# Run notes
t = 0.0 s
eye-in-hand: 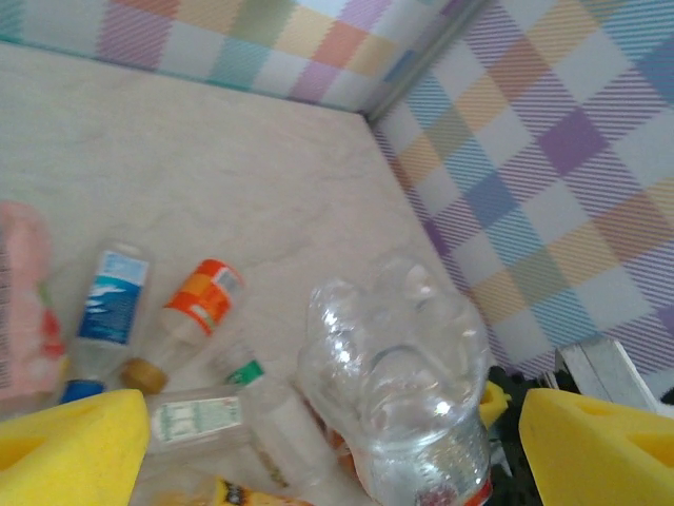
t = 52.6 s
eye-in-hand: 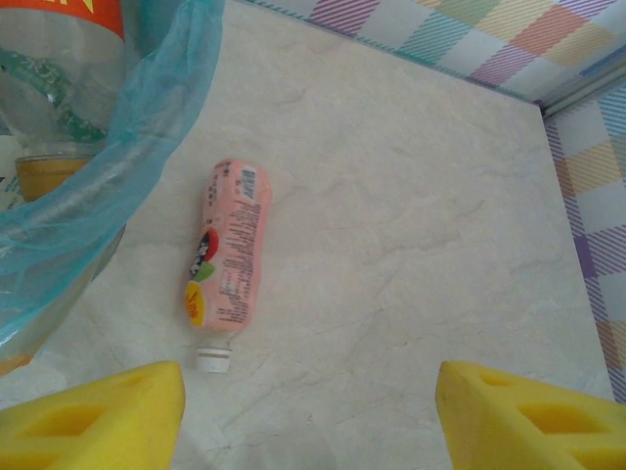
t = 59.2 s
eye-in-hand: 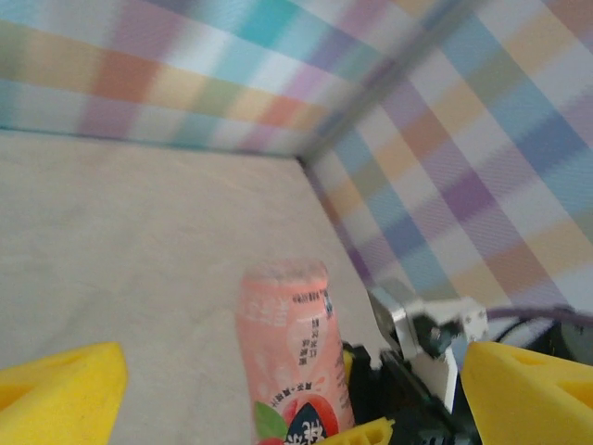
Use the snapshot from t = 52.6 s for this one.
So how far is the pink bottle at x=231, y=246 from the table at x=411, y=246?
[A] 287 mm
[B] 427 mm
A
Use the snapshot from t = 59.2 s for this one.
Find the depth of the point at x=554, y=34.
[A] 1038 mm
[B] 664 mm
B
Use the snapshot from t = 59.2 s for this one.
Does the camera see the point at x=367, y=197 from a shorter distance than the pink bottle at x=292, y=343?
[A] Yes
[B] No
B
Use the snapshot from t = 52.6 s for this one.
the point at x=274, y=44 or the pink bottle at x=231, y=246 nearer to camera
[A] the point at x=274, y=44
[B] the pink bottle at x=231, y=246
B
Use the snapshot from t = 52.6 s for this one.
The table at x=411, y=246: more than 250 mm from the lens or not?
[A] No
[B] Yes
B
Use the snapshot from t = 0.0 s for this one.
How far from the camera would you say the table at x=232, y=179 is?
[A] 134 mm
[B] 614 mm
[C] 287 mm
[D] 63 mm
B
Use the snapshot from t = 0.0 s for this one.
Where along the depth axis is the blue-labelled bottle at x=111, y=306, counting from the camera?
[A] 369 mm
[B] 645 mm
A
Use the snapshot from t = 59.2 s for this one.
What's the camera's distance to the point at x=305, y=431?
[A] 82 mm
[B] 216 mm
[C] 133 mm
B
